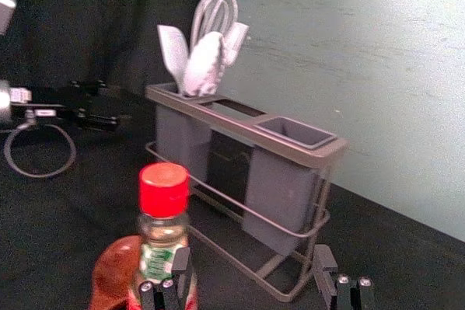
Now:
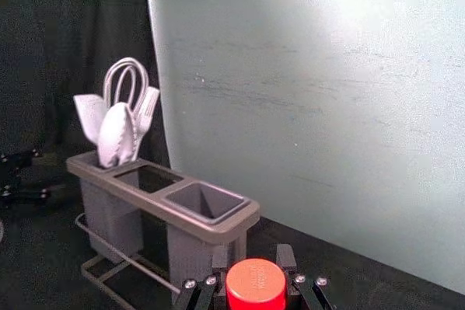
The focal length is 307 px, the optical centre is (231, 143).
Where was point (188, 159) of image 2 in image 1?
hidden
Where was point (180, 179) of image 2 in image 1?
[260, 113]
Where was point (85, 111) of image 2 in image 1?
[167, 41]
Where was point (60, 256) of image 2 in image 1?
[122, 181]
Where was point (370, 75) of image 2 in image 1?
[430, 46]
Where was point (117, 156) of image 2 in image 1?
[200, 86]
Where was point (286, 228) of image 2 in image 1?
[331, 184]
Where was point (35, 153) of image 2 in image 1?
[101, 83]
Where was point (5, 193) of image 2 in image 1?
[81, 115]
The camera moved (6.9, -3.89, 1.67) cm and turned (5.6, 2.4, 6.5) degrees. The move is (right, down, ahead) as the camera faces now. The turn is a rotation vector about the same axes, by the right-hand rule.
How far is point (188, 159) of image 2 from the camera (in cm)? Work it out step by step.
Match in image 1: hidden, so can't triangulate
Depth ~ 106.3 cm
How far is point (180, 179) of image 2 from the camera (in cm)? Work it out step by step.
Match in image 1: (260, 113)
Lens distortion: small
Without the rotation = (260, 113) rotated by (-5.6, -2.4, -6.5) degrees = (245, 141)
Shift in x = 245 - 180 = 65 px
Pixels from centre = 245 - 231 = 14 px
Depth = (focal length * move right - pixels from centre * move ahead) / shift = (307 * 6.9 - 14 * 1.67) / 65 = (2118.3 - 23.38) / 65 = 2094.92 / 65 = 32.2 cm
